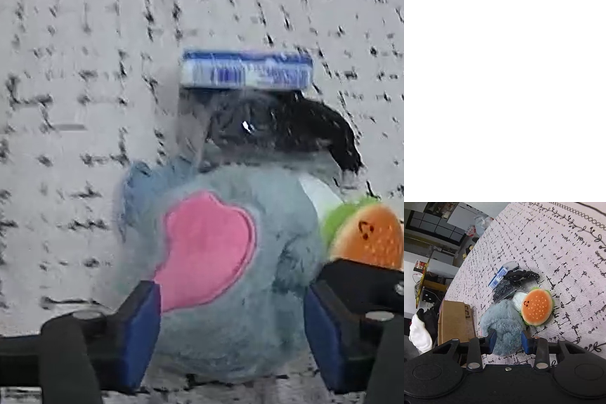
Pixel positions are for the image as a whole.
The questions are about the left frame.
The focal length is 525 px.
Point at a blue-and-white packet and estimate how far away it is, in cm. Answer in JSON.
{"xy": [246, 69], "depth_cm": 27.7}
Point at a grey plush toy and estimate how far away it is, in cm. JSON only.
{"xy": [221, 205], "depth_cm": 19.2}
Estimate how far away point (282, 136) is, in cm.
26.5
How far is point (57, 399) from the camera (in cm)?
7.0
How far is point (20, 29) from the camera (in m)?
0.305
